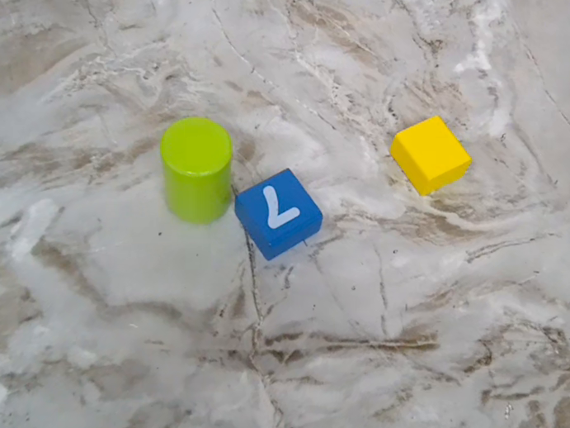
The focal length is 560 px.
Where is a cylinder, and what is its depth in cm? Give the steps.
Pixel: (196, 169)
Edges: (196, 117), (198, 224)
Apparent size = sqrt((198 - 196)^2 + (224 - 117)^2) = 107 px
Real size ≈ 4.5 cm
Distance from the camera = focal length * real size / apparent size = 560 * 4.5 / 107 = 23.6 cm
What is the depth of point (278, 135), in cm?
29.2
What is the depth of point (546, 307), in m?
0.276
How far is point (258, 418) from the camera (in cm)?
22.9
